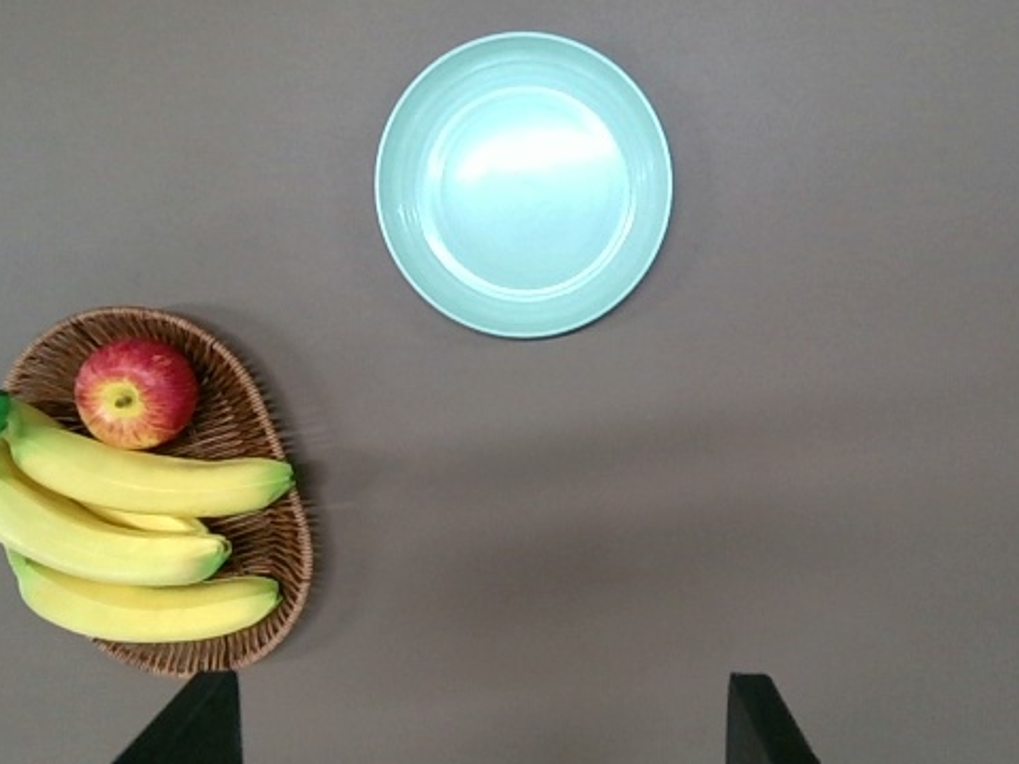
Input: Looking at this image, is the pale mint-green plate seen at (522, 186) placed to the right or the left of the brown wicker basket seen at (254, 420)?
Output: right
Input: Quick one: the pale mint-green plate seen at (522, 186) narrower than 0.3 meters?
Output: yes
Input: Image-space vertical direction needed to move the brown wicker basket seen at (254, 420) onto the pale mint-green plate seen at (522, 186): up or down?
Output: up
